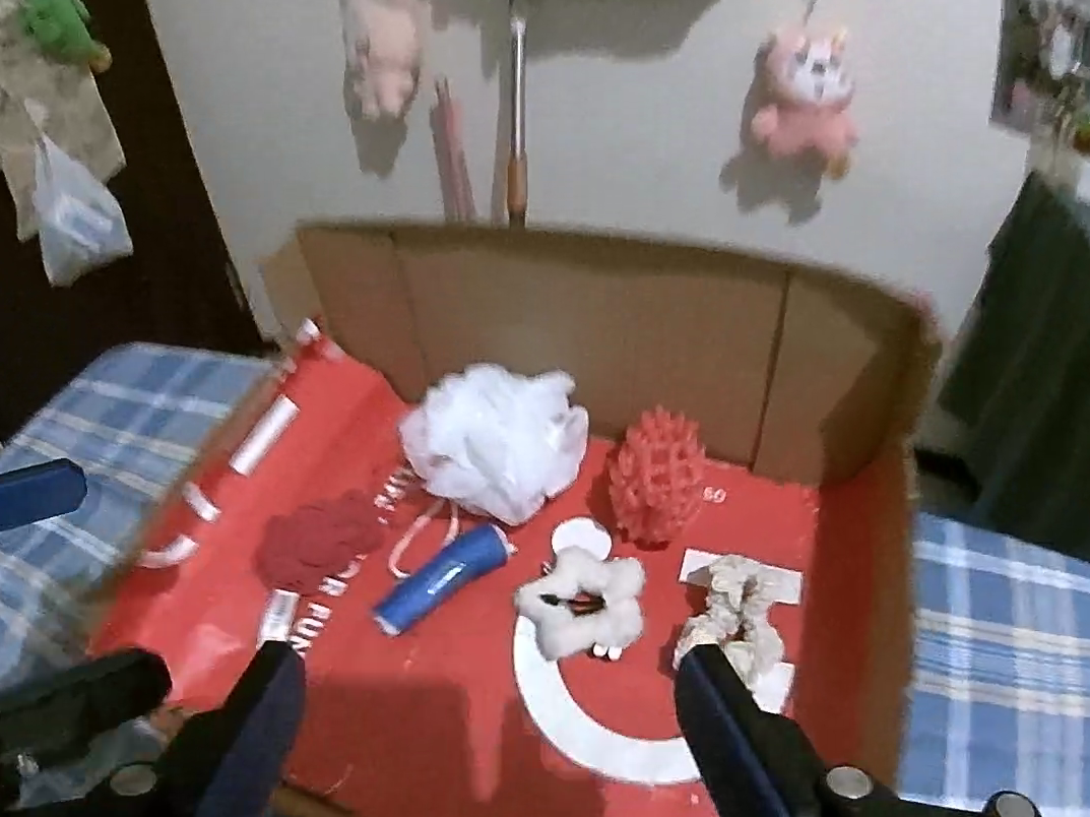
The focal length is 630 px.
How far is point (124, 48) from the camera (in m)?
1.016
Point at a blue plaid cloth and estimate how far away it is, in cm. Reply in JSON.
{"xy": [997, 710], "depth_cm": 22.6}
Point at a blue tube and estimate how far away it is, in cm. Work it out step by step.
Position in the image: (483, 550)
Edges: (376, 621), (503, 535)
Size in pixels = sqrt((503 - 376)**2 + (621 - 535)**2) = 153 px
Real size ~ 7.7 cm
Depth = focal length * real size / size in pixels = 630 * 7.7 / 153 = 31.7 cm
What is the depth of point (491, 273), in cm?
32.4
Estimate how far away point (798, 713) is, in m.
0.249
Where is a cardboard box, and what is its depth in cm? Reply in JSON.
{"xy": [798, 371], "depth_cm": 28.6}
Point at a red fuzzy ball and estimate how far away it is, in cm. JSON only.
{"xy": [657, 467], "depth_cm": 28.5}
